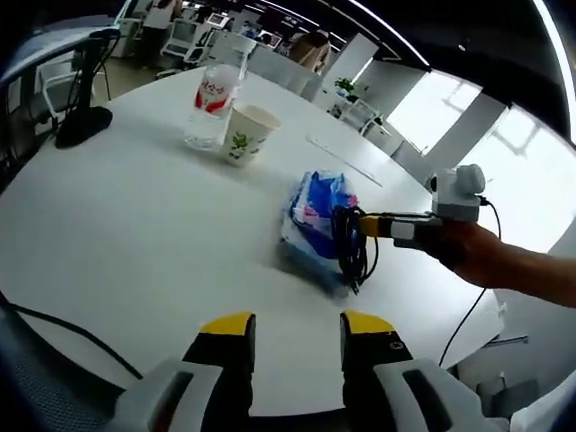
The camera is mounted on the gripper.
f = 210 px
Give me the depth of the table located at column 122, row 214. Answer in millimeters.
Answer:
The table located at column 122, row 214 sits about 162 mm away.
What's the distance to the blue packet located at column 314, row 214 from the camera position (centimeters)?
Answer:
28.5 cm from the camera.
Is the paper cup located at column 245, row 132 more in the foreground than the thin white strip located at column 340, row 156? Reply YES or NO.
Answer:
YES.
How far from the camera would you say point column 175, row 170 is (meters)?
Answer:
About 0.236 m from the camera.
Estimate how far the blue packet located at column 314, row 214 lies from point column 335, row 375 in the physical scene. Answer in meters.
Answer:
Best guess: 0.202 m.
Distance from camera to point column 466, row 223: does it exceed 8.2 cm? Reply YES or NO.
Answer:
YES.
